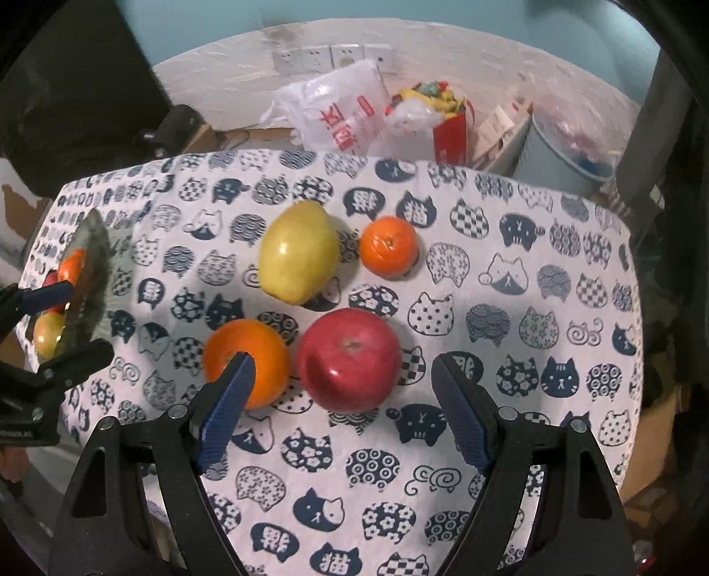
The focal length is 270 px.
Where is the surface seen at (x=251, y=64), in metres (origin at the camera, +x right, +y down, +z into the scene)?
(-0.273, -0.662, 0.580)

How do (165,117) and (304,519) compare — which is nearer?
(304,519)

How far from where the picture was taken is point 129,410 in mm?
196

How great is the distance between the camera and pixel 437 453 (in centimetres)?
17.3

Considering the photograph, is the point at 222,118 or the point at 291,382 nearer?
the point at 291,382

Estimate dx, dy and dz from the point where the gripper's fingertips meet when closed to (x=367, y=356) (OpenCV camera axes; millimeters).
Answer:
(13, 3, 25)

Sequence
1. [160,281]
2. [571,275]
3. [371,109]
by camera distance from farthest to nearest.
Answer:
[371,109]
[160,281]
[571,275]

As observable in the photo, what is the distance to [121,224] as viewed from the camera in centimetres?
30.5

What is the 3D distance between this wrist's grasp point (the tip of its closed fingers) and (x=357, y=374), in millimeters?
26

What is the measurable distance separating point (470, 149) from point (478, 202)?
1.672 ft

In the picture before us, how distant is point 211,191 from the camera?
0.904 ft

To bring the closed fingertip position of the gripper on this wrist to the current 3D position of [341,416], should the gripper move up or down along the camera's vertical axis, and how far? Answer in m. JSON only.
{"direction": "down", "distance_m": 0.064}

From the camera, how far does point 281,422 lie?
0.20 metres

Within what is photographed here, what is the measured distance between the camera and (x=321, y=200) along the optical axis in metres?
0.25

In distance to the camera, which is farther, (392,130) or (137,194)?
(392,130)

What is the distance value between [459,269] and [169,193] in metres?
0.34

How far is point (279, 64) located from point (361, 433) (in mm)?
862

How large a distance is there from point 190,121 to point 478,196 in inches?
39.91

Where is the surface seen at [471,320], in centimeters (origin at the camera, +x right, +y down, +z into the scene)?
(10.7, 2.8, 20.8)

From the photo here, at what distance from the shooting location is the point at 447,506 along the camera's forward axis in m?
0.15

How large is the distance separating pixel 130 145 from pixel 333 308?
98.6 centimetres

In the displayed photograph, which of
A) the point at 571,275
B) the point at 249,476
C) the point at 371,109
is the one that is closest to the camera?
the point at 249,476

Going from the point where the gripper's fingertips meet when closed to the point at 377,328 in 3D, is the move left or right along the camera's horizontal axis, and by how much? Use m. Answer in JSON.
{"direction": "right", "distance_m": 0.021}

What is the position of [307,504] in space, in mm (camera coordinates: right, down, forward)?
(-27, 167, 160)

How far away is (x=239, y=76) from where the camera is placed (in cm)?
62.2

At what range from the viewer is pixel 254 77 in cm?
62.5

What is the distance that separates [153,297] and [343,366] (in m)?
0.22
